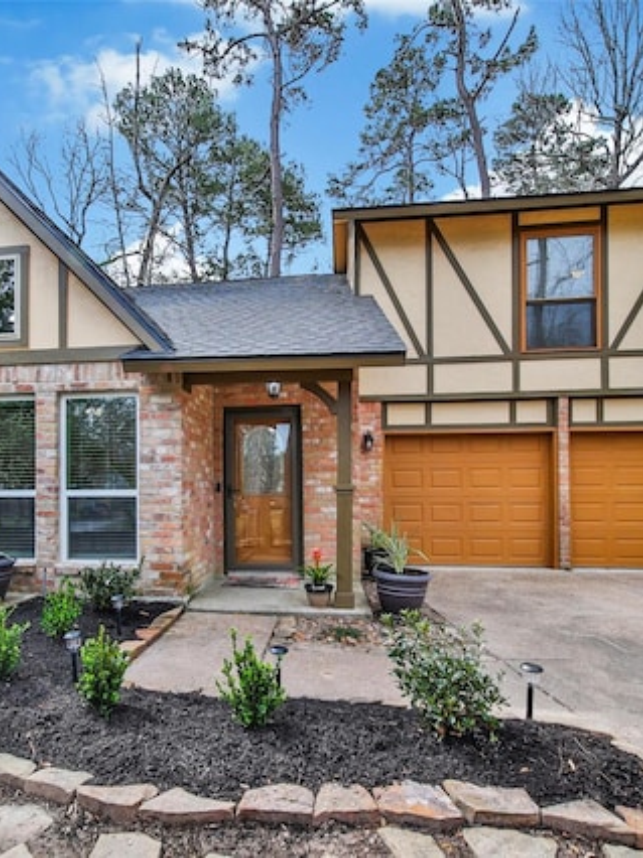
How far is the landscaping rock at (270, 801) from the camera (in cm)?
220.5
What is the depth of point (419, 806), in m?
2.19
